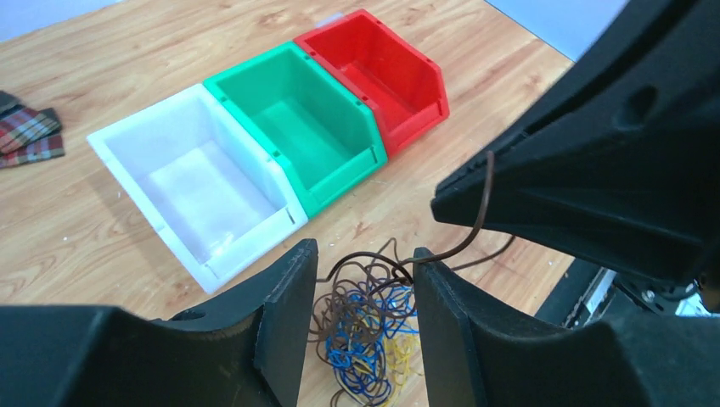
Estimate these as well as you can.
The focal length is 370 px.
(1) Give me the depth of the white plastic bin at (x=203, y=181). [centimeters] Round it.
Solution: Roughly 42 cm.
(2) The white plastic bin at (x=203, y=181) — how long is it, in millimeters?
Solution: About 185 mm, I think.
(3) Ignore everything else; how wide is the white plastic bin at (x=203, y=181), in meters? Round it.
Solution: About 0.12 m across.
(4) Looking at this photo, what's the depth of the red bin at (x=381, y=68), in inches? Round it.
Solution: Looks like 20 in.
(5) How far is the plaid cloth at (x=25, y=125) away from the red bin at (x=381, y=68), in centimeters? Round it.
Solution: Roughly 43 cm in a straight line.
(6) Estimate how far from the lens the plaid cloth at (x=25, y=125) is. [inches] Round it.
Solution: 16 in.
